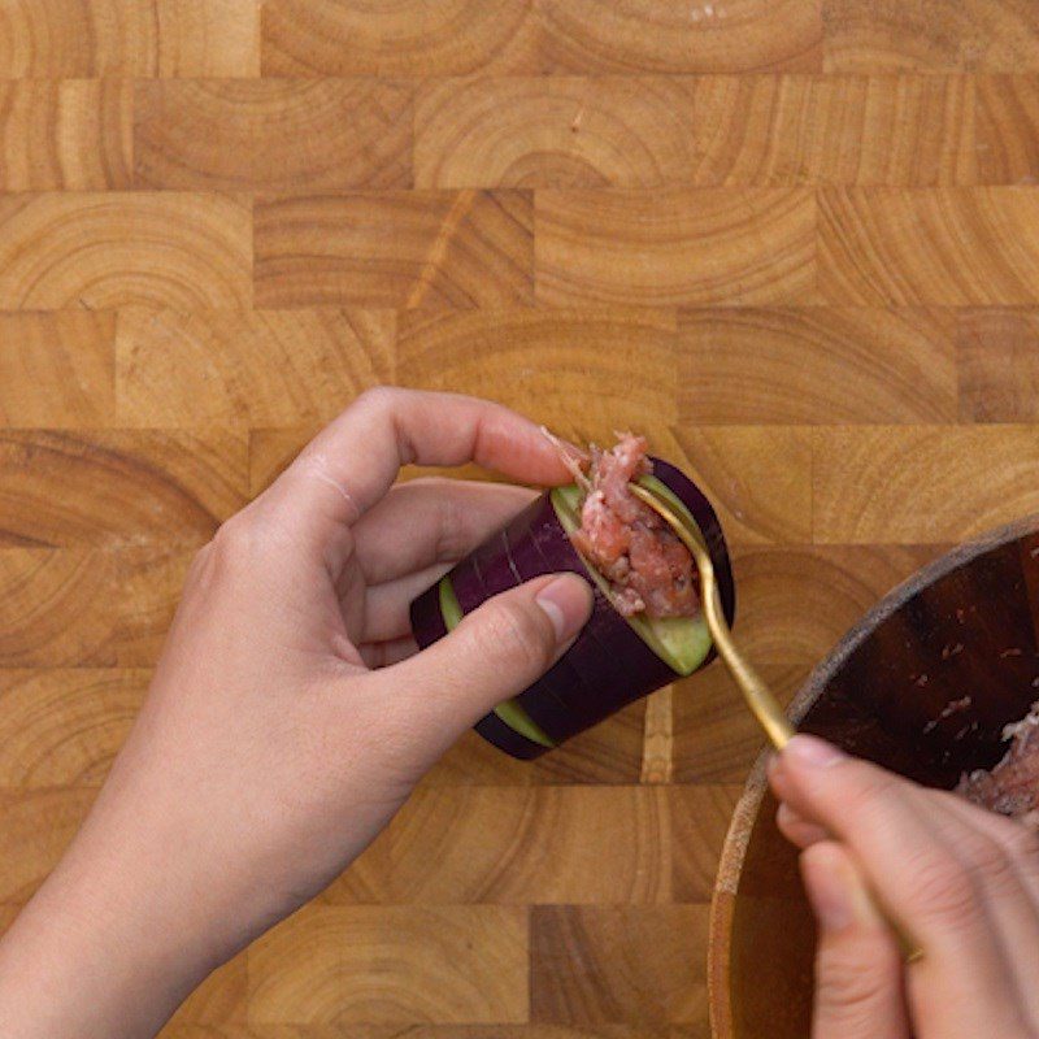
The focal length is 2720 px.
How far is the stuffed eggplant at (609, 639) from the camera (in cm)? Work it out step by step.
Endpoints: (419, 647), (703, 492)
Real span ≈ 7.9 cm
Span in pixels = √((703 - 419)² + (647 - 492)²) = 324 px
Depth = focal length · real span / span in pixels = 2720 · 7.9 / 324 = 66.3 cm
